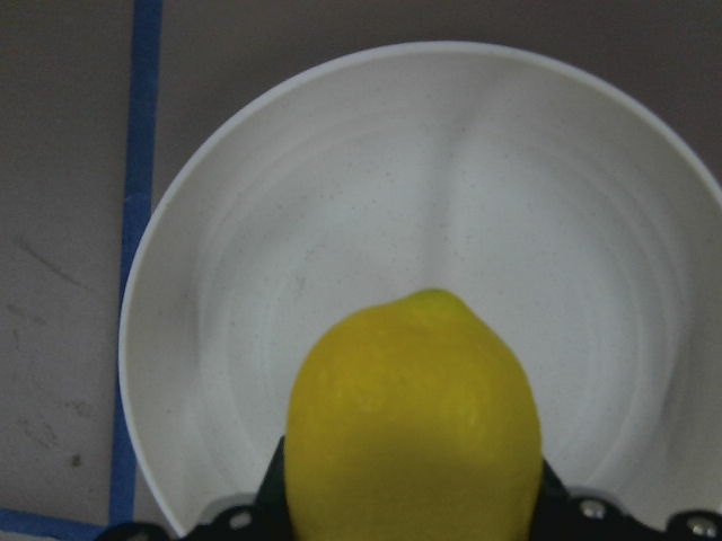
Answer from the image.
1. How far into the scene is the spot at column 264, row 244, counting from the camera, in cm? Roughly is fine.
Roughly 19 cm
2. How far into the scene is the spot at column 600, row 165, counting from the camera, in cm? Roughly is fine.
Roughly 17 cm
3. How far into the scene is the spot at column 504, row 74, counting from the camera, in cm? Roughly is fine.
Roughly 16 cm
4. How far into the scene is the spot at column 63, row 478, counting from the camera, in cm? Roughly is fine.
Roughly 21 cm
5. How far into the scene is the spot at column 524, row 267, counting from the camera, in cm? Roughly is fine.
Roughly 19 cm
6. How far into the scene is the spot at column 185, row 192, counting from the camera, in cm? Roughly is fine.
Roughly 18 cm
